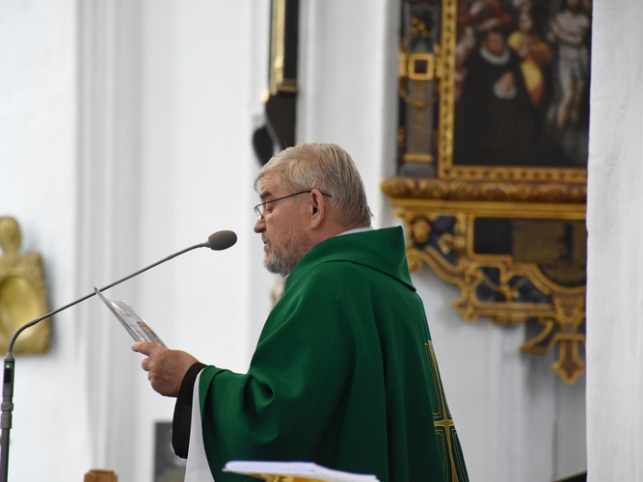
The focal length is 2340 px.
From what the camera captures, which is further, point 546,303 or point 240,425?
point 546,303

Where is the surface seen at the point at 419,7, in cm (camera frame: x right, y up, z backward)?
(56, 132, -1322)

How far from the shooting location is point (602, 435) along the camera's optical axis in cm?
718

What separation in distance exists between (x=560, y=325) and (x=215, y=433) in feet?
21.1

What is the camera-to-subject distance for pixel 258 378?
21.2 ft

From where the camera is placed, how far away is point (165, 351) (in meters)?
6.65

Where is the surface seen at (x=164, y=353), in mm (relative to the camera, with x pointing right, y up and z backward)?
(-446, -319, -6634)

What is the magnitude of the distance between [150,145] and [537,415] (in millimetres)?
7413

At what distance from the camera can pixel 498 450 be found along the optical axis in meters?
12.8

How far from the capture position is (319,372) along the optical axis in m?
6.37

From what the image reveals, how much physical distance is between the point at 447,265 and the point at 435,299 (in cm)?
21

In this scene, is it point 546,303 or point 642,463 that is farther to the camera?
point 546,303

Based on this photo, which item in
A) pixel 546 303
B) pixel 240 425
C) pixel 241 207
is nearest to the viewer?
pixel 240 425

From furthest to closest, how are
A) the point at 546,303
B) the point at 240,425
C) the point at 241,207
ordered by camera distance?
the point at 241,207
the point at 546,303
the point at 240,425

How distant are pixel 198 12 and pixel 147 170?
54.6 inches

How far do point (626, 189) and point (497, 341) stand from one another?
5.67m

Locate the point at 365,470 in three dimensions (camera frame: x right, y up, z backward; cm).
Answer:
(12, -63, -641)

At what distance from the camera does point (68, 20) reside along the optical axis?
19409 mm

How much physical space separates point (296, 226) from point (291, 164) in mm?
208

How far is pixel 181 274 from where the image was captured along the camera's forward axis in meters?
19.2

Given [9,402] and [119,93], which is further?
[119,93]

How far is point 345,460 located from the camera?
6.40 meters

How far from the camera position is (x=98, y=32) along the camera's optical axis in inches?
764
